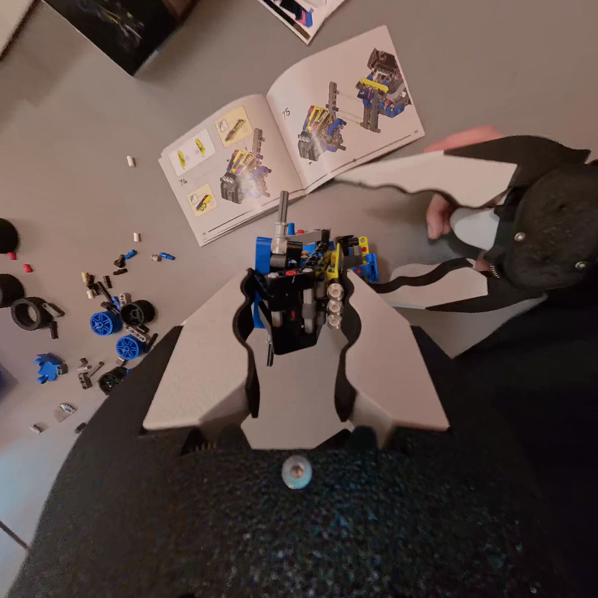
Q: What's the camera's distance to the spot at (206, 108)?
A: 10.4 inches
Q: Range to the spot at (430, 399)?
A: 2.7 inches
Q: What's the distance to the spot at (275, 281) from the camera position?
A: 4.5 inches
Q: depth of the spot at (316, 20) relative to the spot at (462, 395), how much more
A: 6.6 inches
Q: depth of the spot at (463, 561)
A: 1.6 inches
